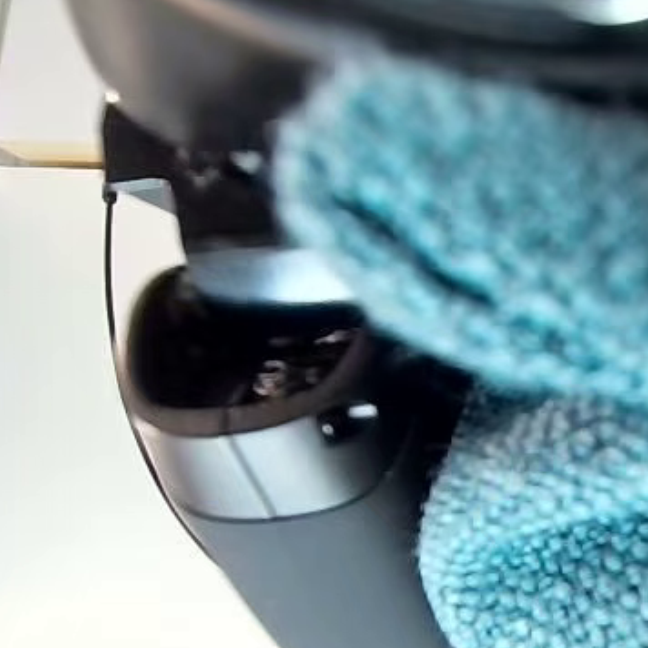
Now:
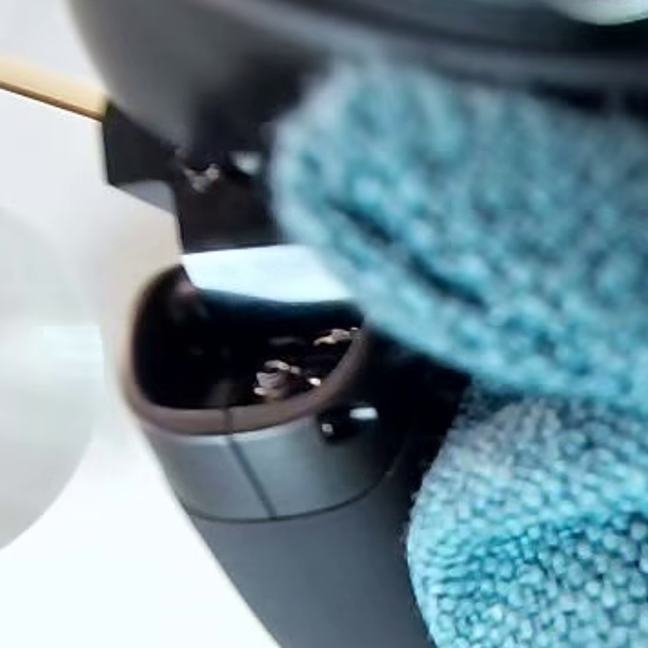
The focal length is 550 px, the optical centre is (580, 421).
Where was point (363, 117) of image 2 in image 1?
moved
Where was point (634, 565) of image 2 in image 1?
moved
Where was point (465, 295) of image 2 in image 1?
moved
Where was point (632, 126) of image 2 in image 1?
moved
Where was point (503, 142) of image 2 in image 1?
moved
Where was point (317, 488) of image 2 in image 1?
moved
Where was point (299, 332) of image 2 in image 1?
on the gripper
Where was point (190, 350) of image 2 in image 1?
on the gripper
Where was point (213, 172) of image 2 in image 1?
on the gripper
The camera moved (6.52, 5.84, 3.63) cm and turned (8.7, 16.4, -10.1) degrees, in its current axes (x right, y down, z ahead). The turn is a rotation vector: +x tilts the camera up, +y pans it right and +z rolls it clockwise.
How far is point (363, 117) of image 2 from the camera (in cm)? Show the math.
Same point in image 1: it moved, so can't triangulate
Estimated depth ≈ 4.6 cm
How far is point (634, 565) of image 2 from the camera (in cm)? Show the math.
Same point in image 1: it moved, so can't triangulate
Estimated depth ≈ 5.4 cm
